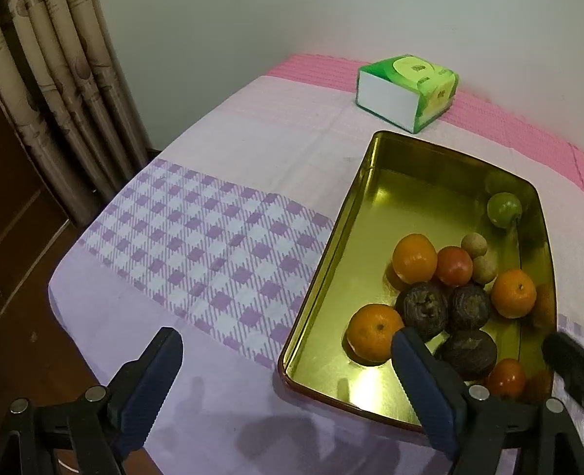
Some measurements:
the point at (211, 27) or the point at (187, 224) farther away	point at (211, 27)
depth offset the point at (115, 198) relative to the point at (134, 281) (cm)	6.2
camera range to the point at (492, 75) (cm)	37.7
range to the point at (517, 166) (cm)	30.8
